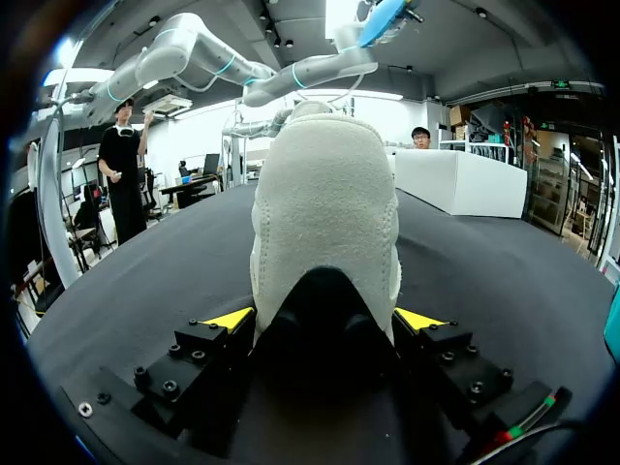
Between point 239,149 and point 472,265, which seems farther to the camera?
point 239,149

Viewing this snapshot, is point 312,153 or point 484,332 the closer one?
point 312,153

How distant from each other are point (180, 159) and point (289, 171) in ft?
20.243

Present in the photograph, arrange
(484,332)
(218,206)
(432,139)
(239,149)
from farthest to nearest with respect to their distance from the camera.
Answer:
(432,139), (239,149), (218,206), (484,332)

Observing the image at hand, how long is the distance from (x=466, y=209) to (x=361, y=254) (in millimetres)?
431

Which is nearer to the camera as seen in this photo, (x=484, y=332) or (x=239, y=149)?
(x=484, y=332)

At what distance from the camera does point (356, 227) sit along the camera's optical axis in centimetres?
7.4

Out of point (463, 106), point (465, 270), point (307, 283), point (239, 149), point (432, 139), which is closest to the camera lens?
point (307, 283)

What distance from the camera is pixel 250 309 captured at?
104 millimetres

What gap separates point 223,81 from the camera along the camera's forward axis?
3.331 m

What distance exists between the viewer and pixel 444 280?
0.171 meters

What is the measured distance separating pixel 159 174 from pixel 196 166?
1.204 meters

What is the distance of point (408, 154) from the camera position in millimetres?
559

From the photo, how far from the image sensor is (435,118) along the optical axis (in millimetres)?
3875

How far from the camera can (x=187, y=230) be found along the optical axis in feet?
1.031

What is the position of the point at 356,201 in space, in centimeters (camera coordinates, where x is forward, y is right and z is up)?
(7.3, 1.2, 1.4)

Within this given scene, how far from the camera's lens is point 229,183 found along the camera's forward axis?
6.604ft

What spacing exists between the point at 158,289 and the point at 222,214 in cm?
27.5

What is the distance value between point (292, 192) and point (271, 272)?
0.033 meters

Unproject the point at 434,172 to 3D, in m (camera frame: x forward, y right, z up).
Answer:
(0.428, 0.270, 0.160)

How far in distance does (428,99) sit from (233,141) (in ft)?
15.397

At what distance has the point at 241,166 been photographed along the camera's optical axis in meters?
2.074

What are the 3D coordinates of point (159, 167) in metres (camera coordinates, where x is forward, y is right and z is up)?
(3.953, -4.512, 1.951)
